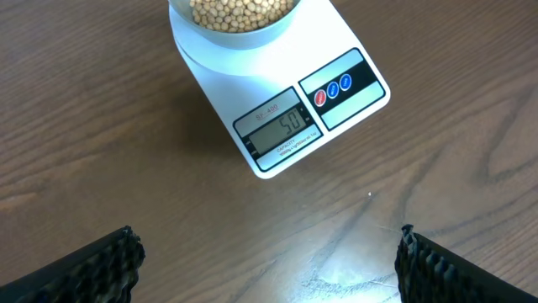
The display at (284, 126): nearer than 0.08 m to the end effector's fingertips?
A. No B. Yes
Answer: A
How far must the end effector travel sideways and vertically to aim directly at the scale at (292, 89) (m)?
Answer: 0.020 m right / 0.012 m up
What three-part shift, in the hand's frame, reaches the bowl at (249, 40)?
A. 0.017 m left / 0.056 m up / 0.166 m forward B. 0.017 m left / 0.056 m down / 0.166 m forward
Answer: A
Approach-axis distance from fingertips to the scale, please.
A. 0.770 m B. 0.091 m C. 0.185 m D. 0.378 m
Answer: C
